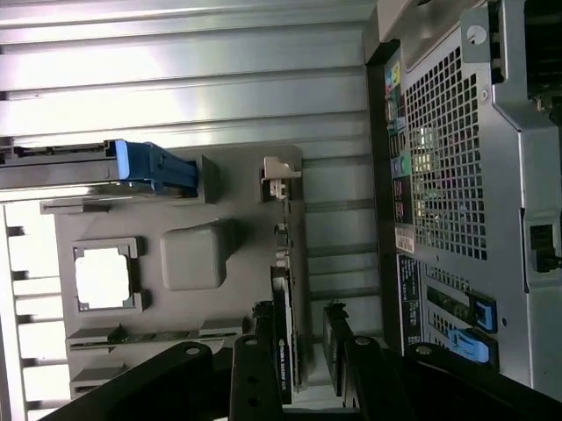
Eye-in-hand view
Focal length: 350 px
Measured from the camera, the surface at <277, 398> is 7.6 cm away.
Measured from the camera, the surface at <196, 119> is 30.5 cm away.
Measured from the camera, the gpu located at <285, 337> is 22.9 cm away.
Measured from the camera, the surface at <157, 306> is 30.2 cm away.
